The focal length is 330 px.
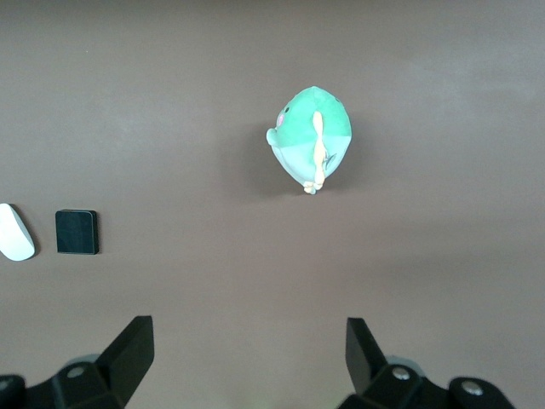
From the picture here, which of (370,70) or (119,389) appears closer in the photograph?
(119,389)

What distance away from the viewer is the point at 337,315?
2.116ft

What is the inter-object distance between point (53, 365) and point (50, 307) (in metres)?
0.126

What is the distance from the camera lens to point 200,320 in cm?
65.3

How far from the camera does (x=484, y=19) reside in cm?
56.8

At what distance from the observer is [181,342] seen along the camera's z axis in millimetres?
660

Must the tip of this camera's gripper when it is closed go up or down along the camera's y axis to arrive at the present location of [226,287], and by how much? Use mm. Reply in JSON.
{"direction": "down", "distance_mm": 100}

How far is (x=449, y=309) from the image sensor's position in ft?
2.092

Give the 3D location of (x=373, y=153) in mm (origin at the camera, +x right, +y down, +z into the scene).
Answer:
(181, -95, 603)

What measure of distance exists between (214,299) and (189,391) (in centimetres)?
20.9

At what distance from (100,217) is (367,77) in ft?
1.846

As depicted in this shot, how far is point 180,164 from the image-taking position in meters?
0.613

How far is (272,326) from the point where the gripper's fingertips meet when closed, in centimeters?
51.9

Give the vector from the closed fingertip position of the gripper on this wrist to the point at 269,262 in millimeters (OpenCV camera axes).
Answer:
(1, 50, 470)

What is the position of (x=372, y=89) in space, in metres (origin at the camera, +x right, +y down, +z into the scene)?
(0.175, -0.208, 0.588)

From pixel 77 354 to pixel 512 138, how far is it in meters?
0.943

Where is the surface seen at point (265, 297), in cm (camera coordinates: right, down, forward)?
(-1.8, 18.0, 64.3)

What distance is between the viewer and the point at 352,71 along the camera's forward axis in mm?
584

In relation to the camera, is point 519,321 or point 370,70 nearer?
point 370,70

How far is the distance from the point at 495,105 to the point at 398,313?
0.423m

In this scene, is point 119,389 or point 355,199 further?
point 355,199

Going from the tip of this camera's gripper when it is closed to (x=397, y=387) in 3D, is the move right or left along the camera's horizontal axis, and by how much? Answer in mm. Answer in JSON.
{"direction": "right", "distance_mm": 48}

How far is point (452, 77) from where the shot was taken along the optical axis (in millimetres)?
582

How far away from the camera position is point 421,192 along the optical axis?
610 mm

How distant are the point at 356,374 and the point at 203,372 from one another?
0.632 m

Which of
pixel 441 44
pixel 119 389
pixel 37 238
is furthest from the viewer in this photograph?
pixel 37 238

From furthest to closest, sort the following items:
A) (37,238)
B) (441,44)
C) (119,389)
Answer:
(37,238)
(441,44)
(119,389)
